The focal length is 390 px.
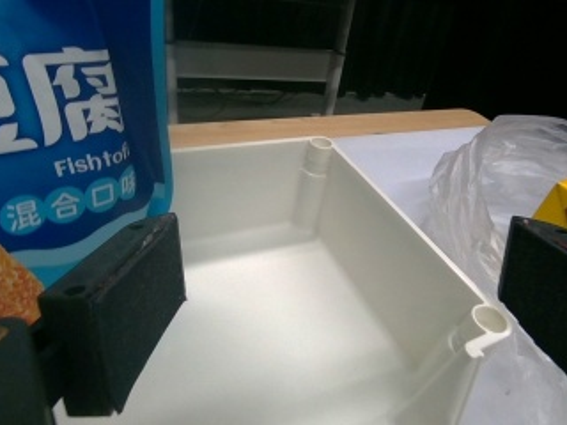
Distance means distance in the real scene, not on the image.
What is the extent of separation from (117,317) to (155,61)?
13.2cm

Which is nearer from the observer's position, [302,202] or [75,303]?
[75,303]

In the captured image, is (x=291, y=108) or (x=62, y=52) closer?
(x=62, y=52)

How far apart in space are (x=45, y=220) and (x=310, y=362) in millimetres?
162

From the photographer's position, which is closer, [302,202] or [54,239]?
[54,239]

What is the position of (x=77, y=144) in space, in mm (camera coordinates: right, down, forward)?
(-87, -29, 167)

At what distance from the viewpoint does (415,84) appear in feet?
7.439

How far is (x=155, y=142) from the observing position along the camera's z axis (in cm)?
19.6

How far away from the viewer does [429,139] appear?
51.6 cm

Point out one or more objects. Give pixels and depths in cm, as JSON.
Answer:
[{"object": "glossy blue pouch", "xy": [43, 114], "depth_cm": 15.7}, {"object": "white bin", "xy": [390, 239], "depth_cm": 24.2}]

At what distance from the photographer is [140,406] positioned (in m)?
0.206

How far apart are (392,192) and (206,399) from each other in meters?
0.274

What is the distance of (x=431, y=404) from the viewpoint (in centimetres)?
18.6

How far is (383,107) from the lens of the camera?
88.98 inches

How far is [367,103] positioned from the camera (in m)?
2.264

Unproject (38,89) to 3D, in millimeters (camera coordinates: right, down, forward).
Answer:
(-95, -48, 154)

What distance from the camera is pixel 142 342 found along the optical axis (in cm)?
7.9

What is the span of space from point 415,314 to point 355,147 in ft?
0.902
